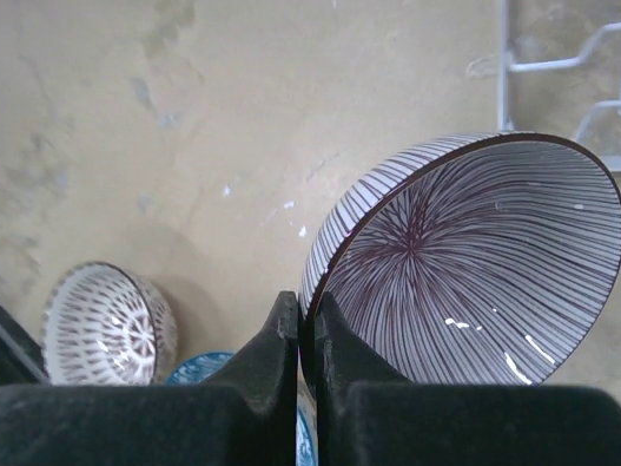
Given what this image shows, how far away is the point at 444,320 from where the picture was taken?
182 millimetres

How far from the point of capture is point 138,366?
13.98 inches

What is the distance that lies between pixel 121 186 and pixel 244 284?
0.491 feet

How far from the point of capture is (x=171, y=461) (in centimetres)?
3.1

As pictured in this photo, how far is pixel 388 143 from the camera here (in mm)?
296

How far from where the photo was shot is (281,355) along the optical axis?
0.091 metres

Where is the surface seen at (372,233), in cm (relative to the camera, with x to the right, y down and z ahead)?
(2.2, 0.0, 16.4)

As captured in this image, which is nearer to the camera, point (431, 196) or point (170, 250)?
point (431, 196)

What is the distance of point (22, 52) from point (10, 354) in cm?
30.4

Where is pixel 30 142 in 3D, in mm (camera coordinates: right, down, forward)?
(-276, -89, 455)

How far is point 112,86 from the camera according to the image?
0.408 metres

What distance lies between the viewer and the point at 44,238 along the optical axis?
0.438 m

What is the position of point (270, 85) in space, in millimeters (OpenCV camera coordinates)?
(-29, -106, 337)

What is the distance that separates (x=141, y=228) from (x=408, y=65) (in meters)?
0.242

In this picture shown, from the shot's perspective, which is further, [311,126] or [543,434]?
[311,126]

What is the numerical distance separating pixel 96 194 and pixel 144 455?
42.2cm

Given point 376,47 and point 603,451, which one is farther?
point 376,47

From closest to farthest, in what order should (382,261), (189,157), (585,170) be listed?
(585,170) < (382,261) < (189,157)

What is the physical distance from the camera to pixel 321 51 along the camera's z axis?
32.1cm

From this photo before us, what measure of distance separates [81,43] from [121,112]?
0.091 metres

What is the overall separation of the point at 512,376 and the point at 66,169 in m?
0.412

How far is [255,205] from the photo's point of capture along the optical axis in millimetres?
336

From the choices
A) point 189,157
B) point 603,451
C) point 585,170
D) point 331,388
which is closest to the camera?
point 603,451
